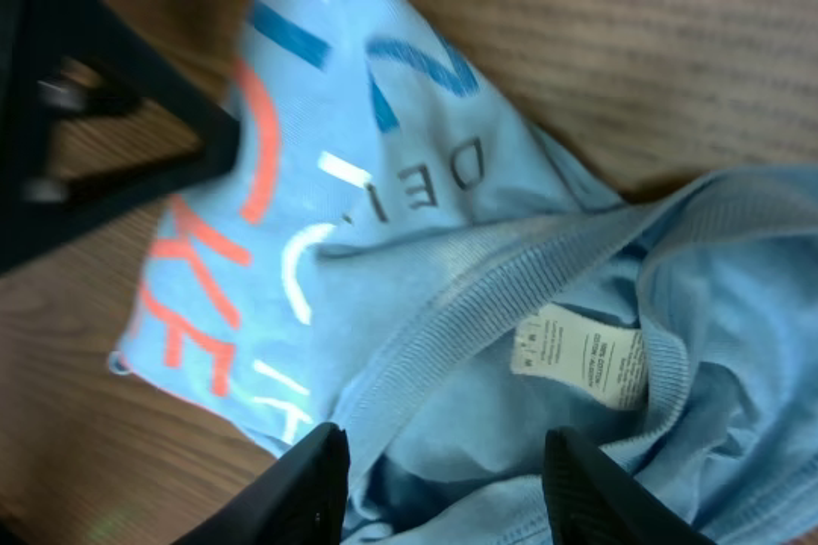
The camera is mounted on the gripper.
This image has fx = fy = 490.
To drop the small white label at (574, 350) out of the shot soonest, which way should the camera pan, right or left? left
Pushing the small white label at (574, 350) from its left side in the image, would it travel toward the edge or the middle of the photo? the edge
